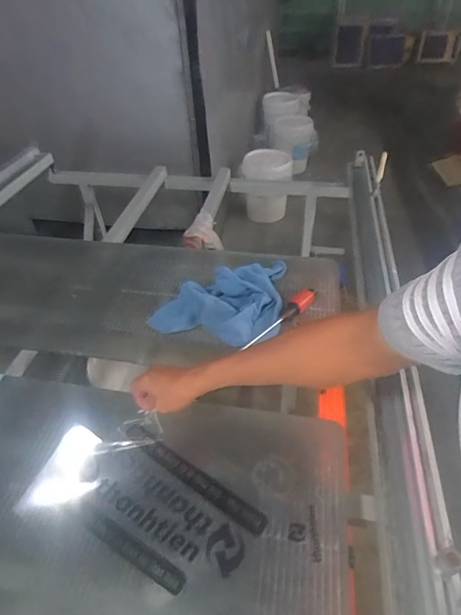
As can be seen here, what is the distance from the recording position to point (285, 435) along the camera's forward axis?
2.126 ft

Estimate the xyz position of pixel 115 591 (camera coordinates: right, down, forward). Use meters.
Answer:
(-0.149, 0.368, 0.500)

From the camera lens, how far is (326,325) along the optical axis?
0.488 m

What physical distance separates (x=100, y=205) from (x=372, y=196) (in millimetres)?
1138

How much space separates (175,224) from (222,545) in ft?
6.115

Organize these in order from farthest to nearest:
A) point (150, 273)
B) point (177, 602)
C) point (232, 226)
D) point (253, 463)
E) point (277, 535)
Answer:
point (232, 226)
point (150, 273)
point (253, 463)
point (277, 535)
point (177, 602)

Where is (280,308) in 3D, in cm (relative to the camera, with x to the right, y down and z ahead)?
(10.9, 0.2, 84.0)

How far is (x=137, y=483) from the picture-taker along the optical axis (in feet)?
1.956

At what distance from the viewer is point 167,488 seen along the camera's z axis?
1.949 feet

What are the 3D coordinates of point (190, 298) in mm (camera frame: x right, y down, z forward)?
(-84, -18, 814)

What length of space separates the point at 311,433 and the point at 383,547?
0.183 metres

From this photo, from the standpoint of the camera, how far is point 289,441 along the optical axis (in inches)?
25.21

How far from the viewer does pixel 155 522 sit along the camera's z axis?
559mm

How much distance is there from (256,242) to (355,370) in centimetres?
203.1

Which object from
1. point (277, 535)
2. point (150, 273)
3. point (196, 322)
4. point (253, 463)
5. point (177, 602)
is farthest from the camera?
point (150, 273)

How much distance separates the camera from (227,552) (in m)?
0.528

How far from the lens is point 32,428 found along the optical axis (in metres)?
0.666

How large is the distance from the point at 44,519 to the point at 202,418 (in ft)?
0.901

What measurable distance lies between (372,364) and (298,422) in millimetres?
261

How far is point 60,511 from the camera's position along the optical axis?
56.1cm

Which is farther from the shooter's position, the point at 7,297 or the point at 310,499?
the point at 7,297

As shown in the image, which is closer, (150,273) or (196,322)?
(196,322)

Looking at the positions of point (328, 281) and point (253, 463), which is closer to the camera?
point (253, 463)
